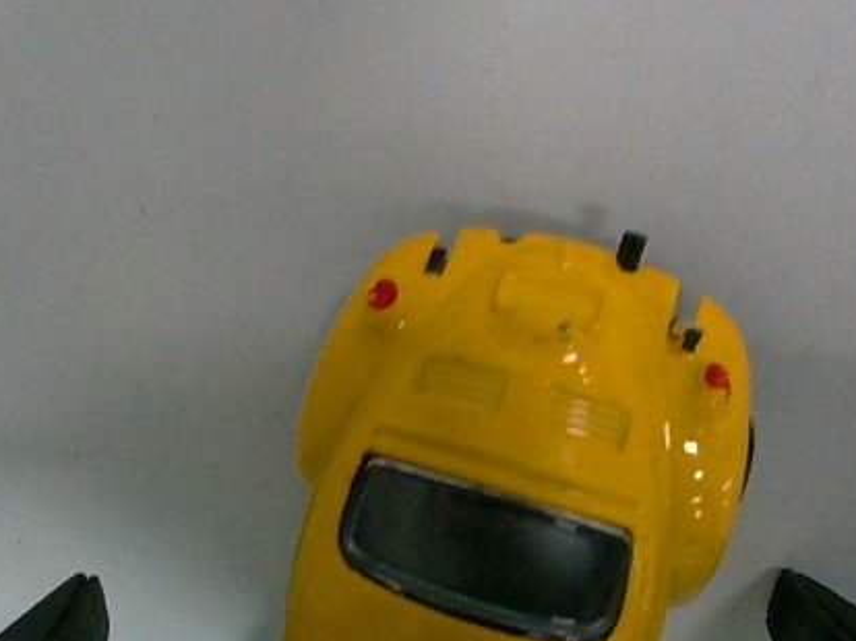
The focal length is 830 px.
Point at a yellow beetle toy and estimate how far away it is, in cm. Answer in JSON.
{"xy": [509, 582], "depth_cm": 7.5}
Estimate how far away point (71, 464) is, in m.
0.134
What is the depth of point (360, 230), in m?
0.098
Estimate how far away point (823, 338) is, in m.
0.088
